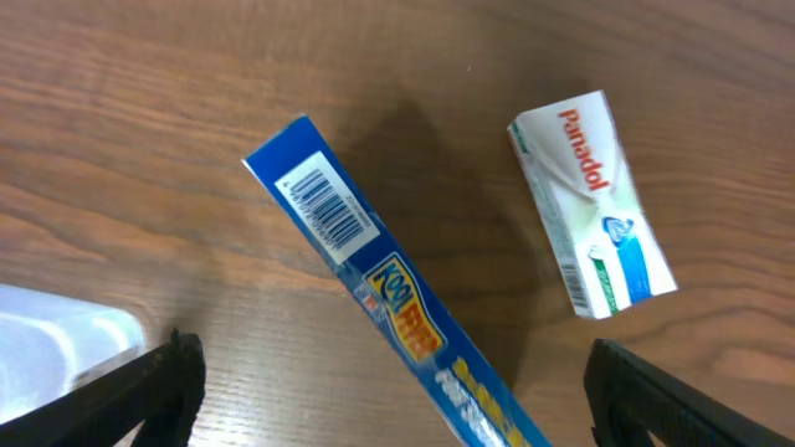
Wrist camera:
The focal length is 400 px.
Of the two, the white Panadol box located at column 595, row 205 and the blue box located at column 374, row 298, the one nearest the camera is the blue box.
Taking its longest dimension, the white Panadol box located at column 595, row 205 measures about 12cm.
The white Panadol box located at column 595, row 205 and the blue box located at column 374, row 298 sit about 15cm from each other.
